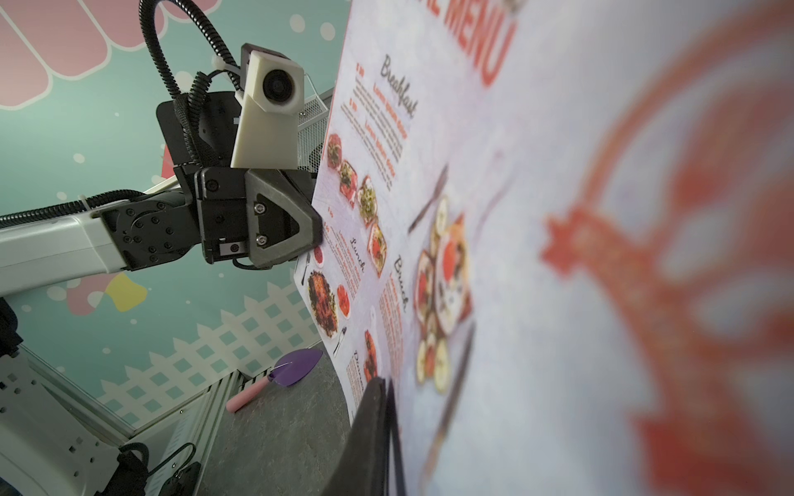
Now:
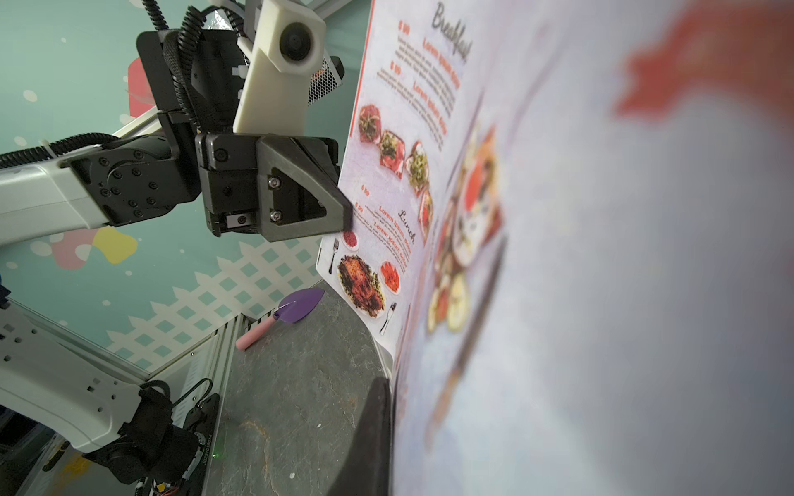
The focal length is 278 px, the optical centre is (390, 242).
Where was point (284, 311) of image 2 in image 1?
[279, 372]
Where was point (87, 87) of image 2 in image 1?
[128, 152]
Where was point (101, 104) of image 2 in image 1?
[137, 166]
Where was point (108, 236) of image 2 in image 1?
[121, 285]
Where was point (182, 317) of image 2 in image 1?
[177, 370]
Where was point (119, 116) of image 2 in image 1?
[151, 177]
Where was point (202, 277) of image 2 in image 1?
[204, 329]
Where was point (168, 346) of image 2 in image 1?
[159, 401]
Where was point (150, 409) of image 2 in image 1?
[125, 478]
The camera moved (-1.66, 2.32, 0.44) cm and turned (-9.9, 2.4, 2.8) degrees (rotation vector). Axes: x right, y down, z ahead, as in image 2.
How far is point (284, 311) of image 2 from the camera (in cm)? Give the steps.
In image 1: (279, 372)
Lens distortion: small, but non-square pixels can throw off triangulation
Depth by eye ≈ 61.8 cm
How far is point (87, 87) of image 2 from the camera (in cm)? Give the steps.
In image 1: (128, 152)
Lens distortion: small, but non-square pixels can throw off triangulation
Depth by eye ≈ 45.7 cm
